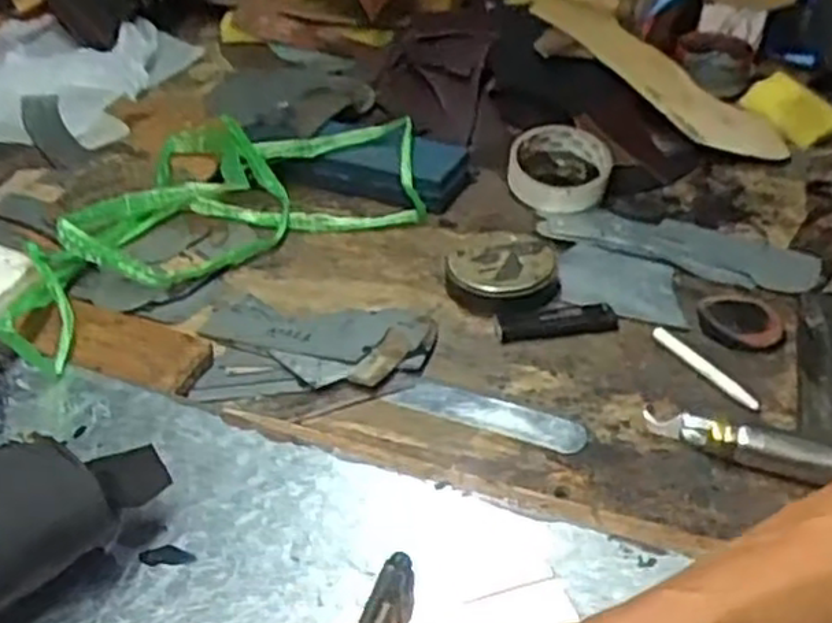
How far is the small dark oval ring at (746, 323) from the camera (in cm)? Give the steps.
Edge pixels: (697, 314), (785, 329)
Actual size ≈ 6.0 cm
Size in the image = sqrt((785 - 697)^2 + (329 - 314)^2) = 89 px
Focal length ≈ 890 px
Depth = focal length * actual size / size in the image = 890 * 6.0 / 89 = 60.0 cm
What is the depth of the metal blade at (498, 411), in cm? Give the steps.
Edge pixels: (402, 389), (587, 443)
Actual size ≈ 11.9 cm
Size in the image = sqrt((587 - 402)^2 + (443 - 389)^2) = 193 px
Depth = focal length * actual size / size in the image = 890 * 11.9 / 193 = 54.9 cm
